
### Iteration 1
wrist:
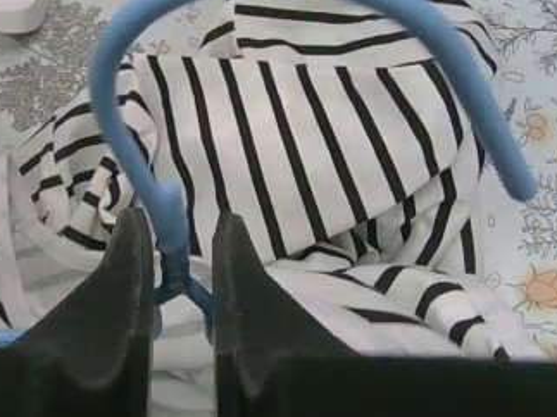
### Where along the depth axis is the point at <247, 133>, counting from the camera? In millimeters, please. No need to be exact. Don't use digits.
Three hundred twenty-two millimetres.


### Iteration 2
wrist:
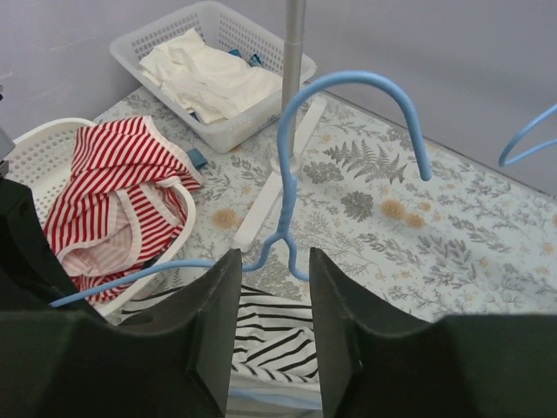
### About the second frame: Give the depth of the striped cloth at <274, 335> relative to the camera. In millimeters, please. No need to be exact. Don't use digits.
Four hundred seventy-four millimetres.

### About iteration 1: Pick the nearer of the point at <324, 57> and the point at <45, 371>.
The point at <45, 371>.

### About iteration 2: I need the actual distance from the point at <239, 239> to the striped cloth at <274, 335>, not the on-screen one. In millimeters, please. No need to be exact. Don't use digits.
One hundred fifty-two millimetres.

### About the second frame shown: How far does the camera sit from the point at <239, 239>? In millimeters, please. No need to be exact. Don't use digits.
Five hundred thirty-three millimetres.

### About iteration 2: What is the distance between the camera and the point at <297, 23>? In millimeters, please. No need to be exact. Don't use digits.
Three hundred eighty-nine millimetres.

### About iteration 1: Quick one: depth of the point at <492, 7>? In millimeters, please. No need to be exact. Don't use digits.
Three hundred seventy-four millimetres.

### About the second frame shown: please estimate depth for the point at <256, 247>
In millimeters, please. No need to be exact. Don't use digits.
Five hundred fifty millimetres.

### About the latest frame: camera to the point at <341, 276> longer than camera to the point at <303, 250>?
No.

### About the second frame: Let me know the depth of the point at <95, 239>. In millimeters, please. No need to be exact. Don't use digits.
Four hundred sixty-seven millimetres.

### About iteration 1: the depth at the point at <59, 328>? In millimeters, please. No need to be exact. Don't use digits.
Eighty-three millimetres.

